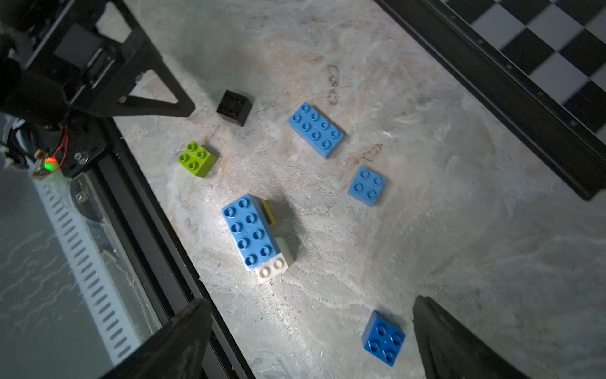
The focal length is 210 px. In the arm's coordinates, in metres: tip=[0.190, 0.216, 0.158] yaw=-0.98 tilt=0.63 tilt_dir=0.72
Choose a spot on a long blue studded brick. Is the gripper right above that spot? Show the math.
Long blue studded brick: pixel (312, 127)
Where the gripper would land: (321, 256)
Gap right in the picture ≈ -0.010 m
Gap up in the picture ≈ 0.138 m
Picture right, in the arm's axes = (cos(yaw), sin(yaw)) = (cos(-0.98), sin(-0.98)) = (0.557, -0.830)
Picture up, in the arm's axes = (-sin(yaw), cos(yaw)) = (0.830, 0.557)
Move = gap right × picture right + gap up × picture up = -0.010 × (0.557, -0.830) + 0.138 × (0.830, 0.557) = (0.109, 0.085) m
Target = tip + move = (0.190, 0.216) + (0.109, 0.085) = (0.299, 0.301) m
Distance to move = √(0.109² + 0.085²) = 0.138 m
Lined up (within 0.02 m)? 0.138 ≥ 0.02, so no
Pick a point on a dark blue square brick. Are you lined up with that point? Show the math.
Dark blue square brick: pixel (382, 336)
Where the gripper would land: (321, 256)
Gap right in the picture ≈ 0.062 m
Gap up in the picture ≈ -0.069 m
Picture right, in the arm's axes = (cos(yaw), sin(yaw)) = (cos(-0.98), sin(-0.98)) = (0.557, -0.830)
Picture up, in the arm's axes = (-sin(yaw), cos(yaw)) = (0.830, 0.557)
Move = gap right × picture right + gap up × picture up = 0.062 × (0.557, -0.830) + (-0.069) × (0.830, 0.557) = (-0.023, -0.090) m
Target = tip + move = (0.190, 0.216) + (-0.023, -0.090) = (0.167, 0.126) m
Distance to move = √((-0.023)² + (-0.090)²) = 0.093 m
Lined up (within 0.02 m)? 0.093 ≥ 0.02, so no
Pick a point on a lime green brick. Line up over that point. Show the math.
Lime green brick: pixel (196, 159)
Where the gripper would land: (321, 256)
Gap right in the picture ≈ -0.150 m
Gap up in the picture ≈ 0.104 m
Picture right, in the arm's axes = (cos(yaw), sin(yaw)) = (cos(-0.98), sin(-0.98)) = (0.557, -0.830)
Picture up, in the arm's axes = (-sin(yaw), cos(yaw)) = (0.830, 0.557)
Move = gap right × picture right + gap up × picture up = -0.150 × (0.557, -0.830) + 0.104 × (0.830, 0.557) = (0.003, 0.182) m
Target = tip + move = (0.190, 0.216) + (0.003, 0.182) = (0.193, 0.398) m
Distance to move = √(0.003² + 0.182²) = 0.182 m
Lined up already (within 0.02 m)? 0.182 ≥ 0.02, so no
